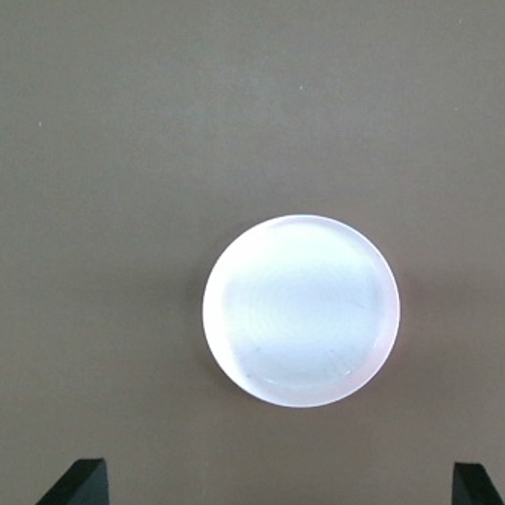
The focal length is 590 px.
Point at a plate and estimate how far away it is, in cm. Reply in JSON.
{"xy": [299, 294], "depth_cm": 55.9}
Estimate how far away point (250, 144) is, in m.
0.546
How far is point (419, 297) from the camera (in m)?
0.572
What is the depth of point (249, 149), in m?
0.546
